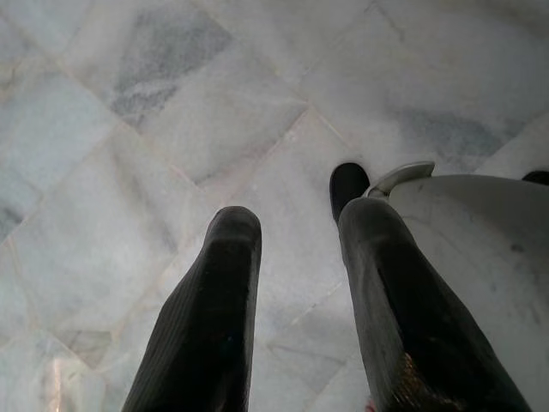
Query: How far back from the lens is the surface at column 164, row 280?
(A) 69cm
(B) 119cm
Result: A
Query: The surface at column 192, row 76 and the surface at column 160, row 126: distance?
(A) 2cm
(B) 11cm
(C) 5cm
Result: B
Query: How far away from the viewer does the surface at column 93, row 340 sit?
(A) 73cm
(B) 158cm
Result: A
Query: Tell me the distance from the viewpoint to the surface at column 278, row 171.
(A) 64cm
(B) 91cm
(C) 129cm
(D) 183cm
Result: A
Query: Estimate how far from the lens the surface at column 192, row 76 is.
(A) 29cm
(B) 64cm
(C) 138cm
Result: B
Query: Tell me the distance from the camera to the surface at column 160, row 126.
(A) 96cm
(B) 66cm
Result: B
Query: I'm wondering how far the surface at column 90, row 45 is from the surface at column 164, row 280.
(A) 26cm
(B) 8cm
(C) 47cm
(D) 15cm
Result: C
